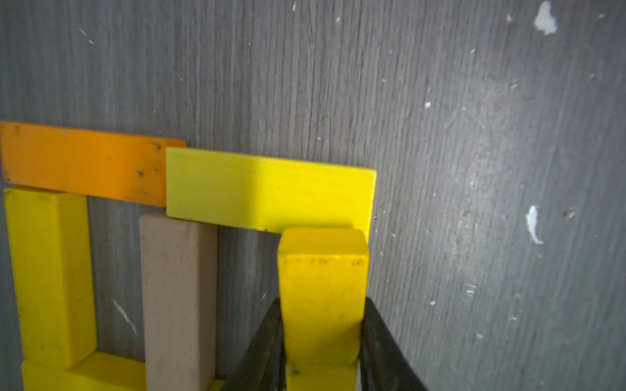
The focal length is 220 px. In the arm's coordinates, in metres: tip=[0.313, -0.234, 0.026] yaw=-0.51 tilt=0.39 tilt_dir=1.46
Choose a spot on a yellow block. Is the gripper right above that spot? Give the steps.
Yellow block: pixel (322, 295)
Going straight down, the gripper lands at: (318, 311)
Error right in the picture: about 0.004 m
Error up in the picture: about 0.018 m
Picture right, in the arm's axes = (cos(yaw), sin(yaw)) = (cos(-0.51), sin(-0.51)) = (0.873, -0.488)
Picture up, in the arm's axes = (-sin(yaw), cos(yaw)) = (0.488, 0.873)
Move = error right * picture right + error up * picture up = 0.004 * (0.873, -0.488) + 0.018 * (0.488, 0.873) = (0.012, 0.014) m
Goal = tip + move = (0.313, -0.234) + (0.012, 0.014) = (0.325, -0.220) m
Distance to move = sqrt(0.012^2 + 0.014^2) = 0.018 m
Lined up (within 0.02 m)? 0.018 < 0.02, so yes
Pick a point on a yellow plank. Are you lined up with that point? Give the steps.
Yellow plank: pixel (271, 193)
Going straight down, the gripper lands at: (318, 311)
Error right in the picture: about -0.019 m
Error up in the picture: about 0.049 m
Picture right, in the arm's axes = (cos(yaw), sin(yaw)) = (cos(-0.51), sin(-0.51)) = (0.873, -0.488)
Picture up, in the arm's axes = (-sin(yaw), cos(yaw)) = (0.488, 0.873)
Move = error right * picture right + error up * picture up = -0.019 * (0.873, -0.488) + 0.049 * (0.488, 0.873) = (0.007, 0.052) m
Goal = tip + move = (0.313, -0.234) + (0.007, 0.052) = (0.320, -0.182) m
Distance to move = sqrt(0.007^2 + 0.052^2) = 0.052 m
Lined up (within 0.02 m)? 0.052 >= 0.02, so no
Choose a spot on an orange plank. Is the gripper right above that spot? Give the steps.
Orange plank: pixel (81, 162)
Going straight down, the gripper lands at: (318, 311)
Error right in the picture: about -0.110 m
Error up in the picture: about 0.061 m
Picture right, in the arm's axes = (cos(yaw), sin(yaw)) = (cos(-0.51), sin(-0.51)) = (0.873, -0.488)
Picture up, in the arm's axes = (-sin(yaw), cos(yaw)) = (0.488, 0.873)
Move = error right * picture right + error up * picture up = -0.110 * (0.873, -0.488) + 0.061 * (0.488, 0.873) = (-0.066, 0.107) m
Goal = tip + move = (0.313, -0.234) + (-0.066, 0.107) = (0.247, -0.127) m
Distance to move = sqrt((-0.066)^2 + 0.107^2) = 0.126 m
Lined up (within 0.02 m)? 0.126 >= 0.02, so no
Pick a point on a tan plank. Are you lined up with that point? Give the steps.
Tan plank: pixel (177, 297)
Going straight down, the gripper lands at: (318, 311)
Error right in the picture: about -0.065 m
Error up in the picture: about 0.002 m
Picture right, in the arm's axes = (cos(yaw), sin(yaw)) = (cos(-0.51), sin(-0.51)) = (0.873, -0.488)
Picture up, in the arm's axes = (-sin(yaw), cos(yaw)) = (0.488, 0.873)
Move = error right * picture right + error up * picture up = -0.065 * (0.873, -0.488) + 0.002 * (0.488, 0.873) = (-0.056, 0.033) m
Goal = tip + move = (0.313, -0.234) + (-0.056, 0.033) = (0.257, -0.201) m
Distance to move = sqrt((-0.056)^2 + 0.033^2) = 0.065 m
Lined up (within 0.02 m)? 0.065 >= 0.02, so no
